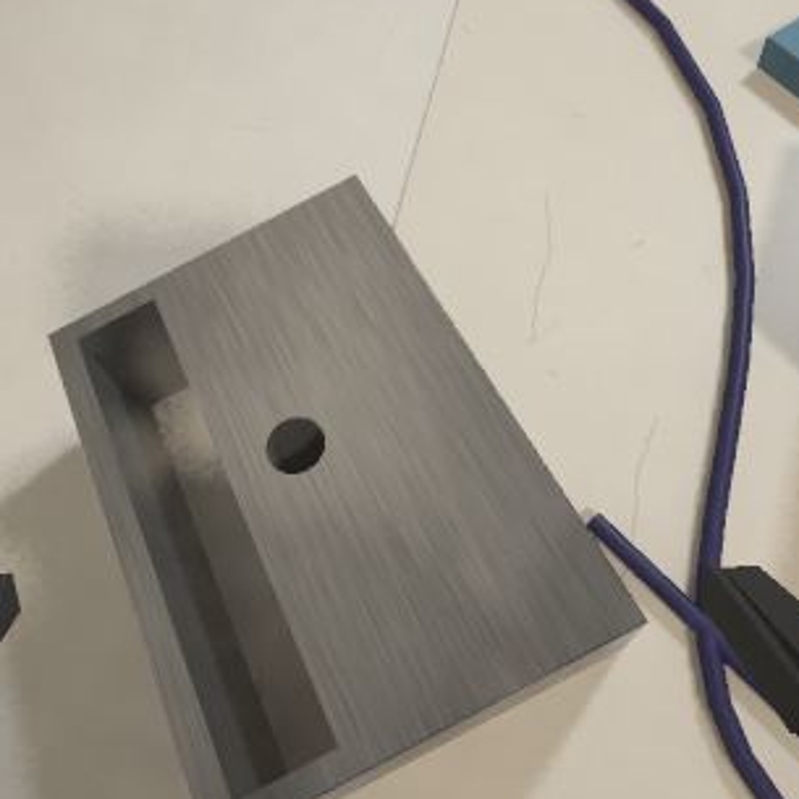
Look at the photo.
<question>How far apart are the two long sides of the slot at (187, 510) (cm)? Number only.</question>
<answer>2.4</answer>
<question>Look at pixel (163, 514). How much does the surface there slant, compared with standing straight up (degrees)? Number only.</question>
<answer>0</answer>
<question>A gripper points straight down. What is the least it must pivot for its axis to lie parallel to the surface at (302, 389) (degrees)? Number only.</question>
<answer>90</answer>
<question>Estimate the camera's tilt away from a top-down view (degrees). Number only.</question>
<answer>27</answer>
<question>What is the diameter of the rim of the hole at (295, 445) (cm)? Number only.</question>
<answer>1.5</answer>
